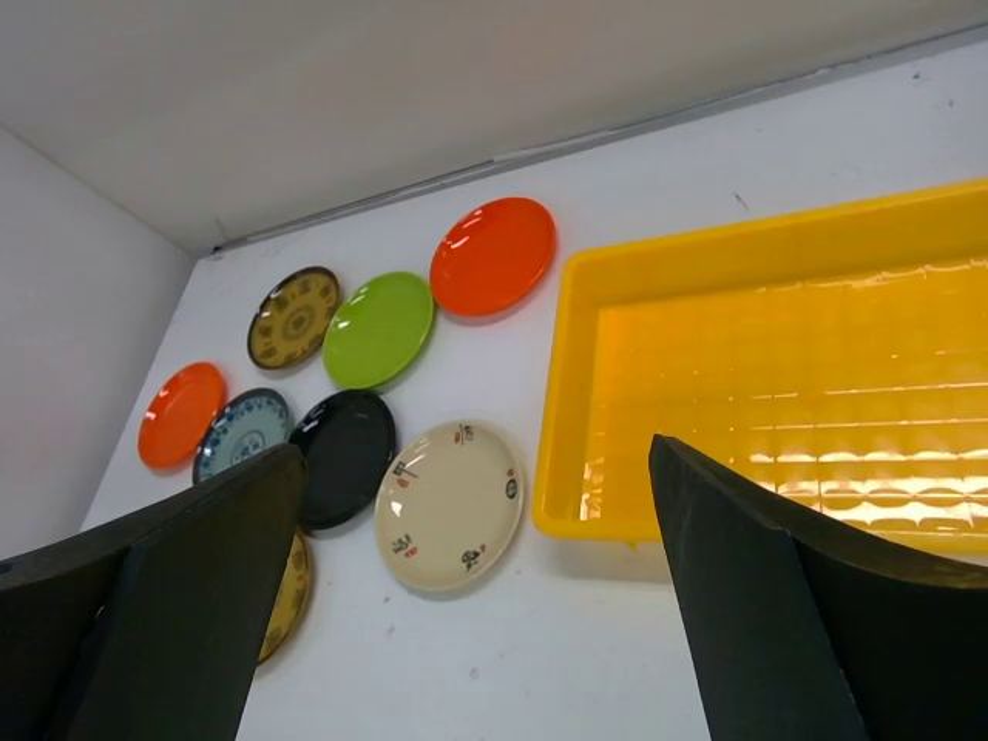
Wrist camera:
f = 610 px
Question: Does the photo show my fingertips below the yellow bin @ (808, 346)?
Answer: yes

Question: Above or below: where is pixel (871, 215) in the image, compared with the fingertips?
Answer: above

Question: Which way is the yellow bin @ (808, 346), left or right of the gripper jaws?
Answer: right

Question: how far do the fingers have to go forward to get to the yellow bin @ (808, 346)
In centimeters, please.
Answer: 22.8 centimetres

